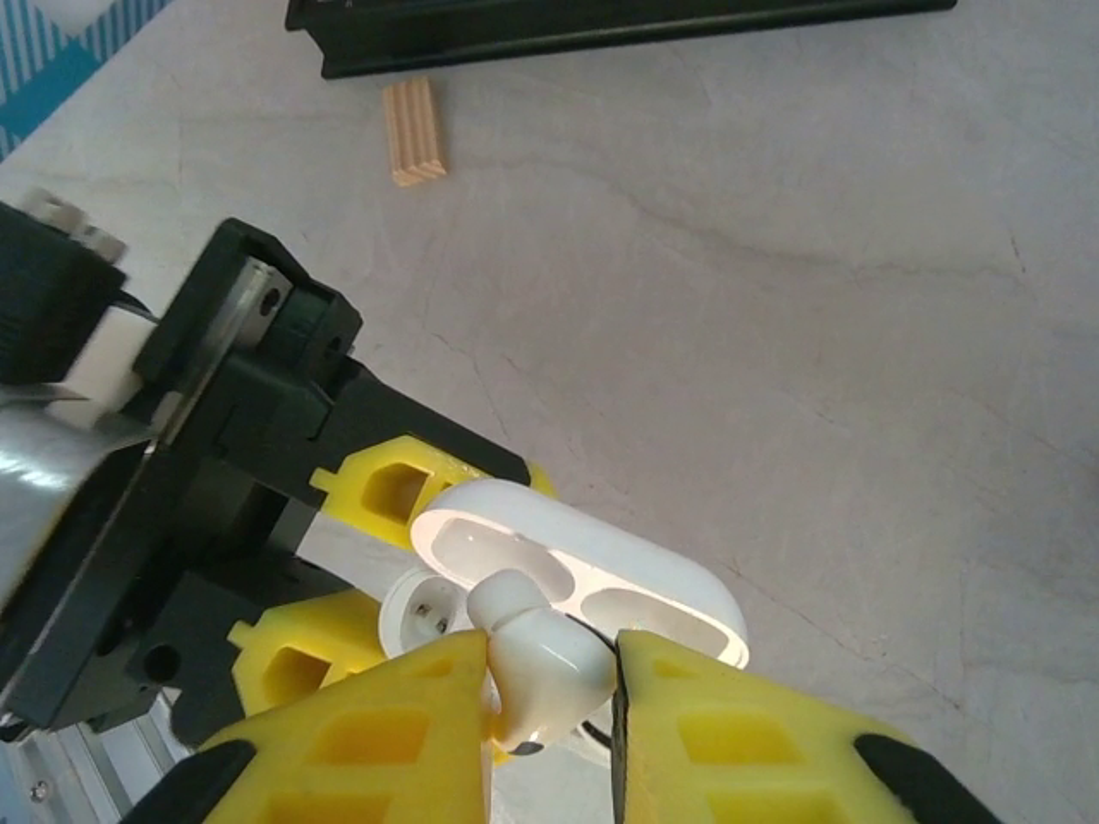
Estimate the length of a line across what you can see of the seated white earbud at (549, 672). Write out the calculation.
Physical size ~ 2.1 cm
Opposite edges: (530, 579), (562, 735)
Size in pixels = sqrt((562 - 530)**2 + (735 - 579)**2) = 159 px
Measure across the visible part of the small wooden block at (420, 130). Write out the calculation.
Physical size ~ 2.9 cm
Opposite edges: (389, 136), (438, 127)
Size in pixels = sqrt((438 - 389)**2 + (136 - 127)**2) = 50 px
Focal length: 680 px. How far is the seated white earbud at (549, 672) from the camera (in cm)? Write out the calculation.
Distance from the camera = focal length * physical size / size in pixels = 680 * 2.1 / 159 = 9.0 cm
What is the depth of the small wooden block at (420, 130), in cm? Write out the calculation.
Distance from the camera = focal length * physical size / size in pixels = 680 * 2.9 / 50 = 39.4 cm
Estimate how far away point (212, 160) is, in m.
0.426
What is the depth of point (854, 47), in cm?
34.4
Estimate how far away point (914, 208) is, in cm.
31.7
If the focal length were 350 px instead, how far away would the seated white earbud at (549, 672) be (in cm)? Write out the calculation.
Distance from the camera = focal length * physical size / size in pixels = 350 * 2.1 / 159 = 4.6 cm
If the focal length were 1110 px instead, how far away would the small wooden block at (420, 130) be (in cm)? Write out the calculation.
Distance from the camera = focal length * physical size / size in pixels = 1110 * 2.9 / 50 = 64.4 cm
